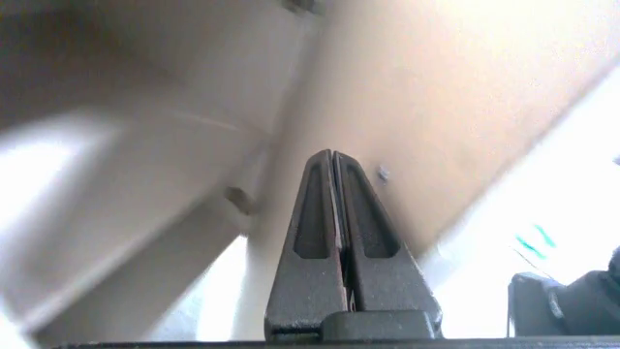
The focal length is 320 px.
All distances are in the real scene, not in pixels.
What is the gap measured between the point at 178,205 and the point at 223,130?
17.2 cm

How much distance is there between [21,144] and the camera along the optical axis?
0.338m

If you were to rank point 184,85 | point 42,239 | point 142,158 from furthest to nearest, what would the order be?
point 184,85, point 142,158, point 42,239

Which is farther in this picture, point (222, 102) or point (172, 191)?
point (222, 102)

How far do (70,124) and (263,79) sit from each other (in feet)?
0.864

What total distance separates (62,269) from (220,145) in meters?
0.245

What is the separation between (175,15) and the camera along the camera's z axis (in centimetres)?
51.1

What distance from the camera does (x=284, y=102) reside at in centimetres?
48.6

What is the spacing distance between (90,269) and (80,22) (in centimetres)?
52.3

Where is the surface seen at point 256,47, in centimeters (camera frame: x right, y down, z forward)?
(-7.8, -19.9, 46.7)

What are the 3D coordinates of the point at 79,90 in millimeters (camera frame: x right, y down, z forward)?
(-324, -127, 439)

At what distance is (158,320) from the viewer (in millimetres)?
501

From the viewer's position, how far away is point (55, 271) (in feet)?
0.874

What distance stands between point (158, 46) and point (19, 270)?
43.4 cm

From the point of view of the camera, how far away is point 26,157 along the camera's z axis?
1.082 feet

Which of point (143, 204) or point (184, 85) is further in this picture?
point (184, 85)

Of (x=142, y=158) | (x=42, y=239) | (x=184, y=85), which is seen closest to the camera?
(x=42, y=239)

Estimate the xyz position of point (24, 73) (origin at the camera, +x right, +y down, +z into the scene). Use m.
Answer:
(-0.390, -0.147, 0.425)

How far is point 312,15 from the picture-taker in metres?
0.398

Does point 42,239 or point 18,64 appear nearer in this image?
point 42,239

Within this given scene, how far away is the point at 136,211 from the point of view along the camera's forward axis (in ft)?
1.086

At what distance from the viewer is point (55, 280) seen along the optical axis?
0.264 metres

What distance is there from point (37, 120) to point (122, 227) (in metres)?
0.193
